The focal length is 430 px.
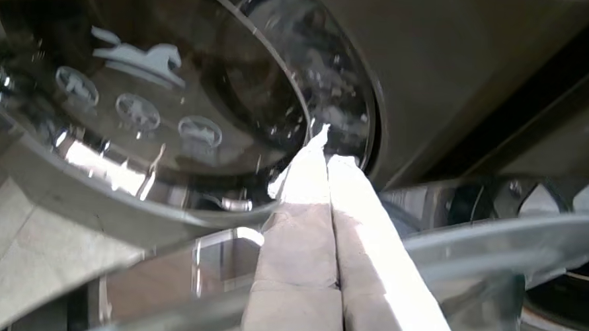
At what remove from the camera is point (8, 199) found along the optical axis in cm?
98.7

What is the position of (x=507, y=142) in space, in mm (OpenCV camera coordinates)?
(203, -22, 410)

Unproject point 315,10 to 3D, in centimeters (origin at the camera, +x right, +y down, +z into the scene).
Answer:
(1.5, -11.0, 31.0)

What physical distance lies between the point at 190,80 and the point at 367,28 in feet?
0.614

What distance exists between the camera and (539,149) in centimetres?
38.7

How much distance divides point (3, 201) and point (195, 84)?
0.828 m

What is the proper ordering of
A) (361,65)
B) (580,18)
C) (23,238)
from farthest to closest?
(23,238)
(361,65)
(580,18)

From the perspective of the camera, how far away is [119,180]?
604 mm

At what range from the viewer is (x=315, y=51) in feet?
1.132

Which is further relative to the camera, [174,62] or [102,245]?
[102,245]

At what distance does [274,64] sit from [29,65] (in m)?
0.276

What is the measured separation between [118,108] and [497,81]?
38.3 cm

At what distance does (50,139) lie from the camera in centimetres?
55.6

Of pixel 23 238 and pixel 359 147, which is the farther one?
pixel 23 238

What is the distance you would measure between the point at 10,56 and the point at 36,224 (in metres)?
0.665

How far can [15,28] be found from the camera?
0.409 meters

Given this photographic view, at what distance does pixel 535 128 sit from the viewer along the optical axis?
38.2cm

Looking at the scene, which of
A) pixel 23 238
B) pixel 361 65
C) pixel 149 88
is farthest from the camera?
pixel 23 238

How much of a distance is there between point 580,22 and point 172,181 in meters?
0.492

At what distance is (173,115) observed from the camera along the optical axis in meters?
0.471

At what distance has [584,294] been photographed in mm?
730

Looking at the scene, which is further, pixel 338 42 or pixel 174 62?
pixel 174 62

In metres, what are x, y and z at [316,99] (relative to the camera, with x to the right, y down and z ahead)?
(0.020, -0.060, 0.393)
